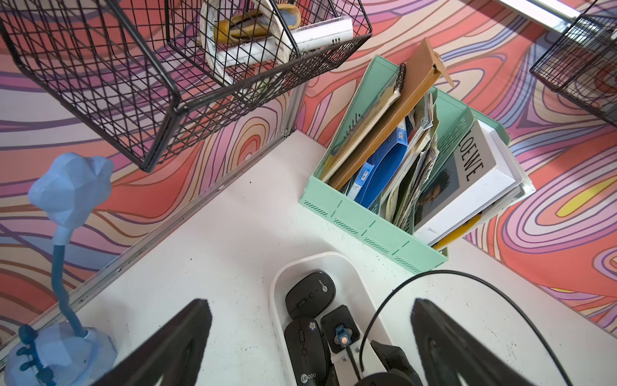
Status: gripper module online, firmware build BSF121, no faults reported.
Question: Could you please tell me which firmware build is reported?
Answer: BSF121

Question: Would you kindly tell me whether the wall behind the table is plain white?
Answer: No, the wall is covered in a colourful swirling pattern.

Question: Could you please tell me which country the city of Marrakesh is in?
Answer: Marrakesh is in Morocco.

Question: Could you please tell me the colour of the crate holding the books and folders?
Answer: Pale mint green

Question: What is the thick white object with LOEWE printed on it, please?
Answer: It looks like a book standing among other books and papers.

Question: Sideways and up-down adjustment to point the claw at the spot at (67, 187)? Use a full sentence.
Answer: To center the spot at (67, 187) on the tool axis, the gripper moves 6 inches to the left and 1 inch up.

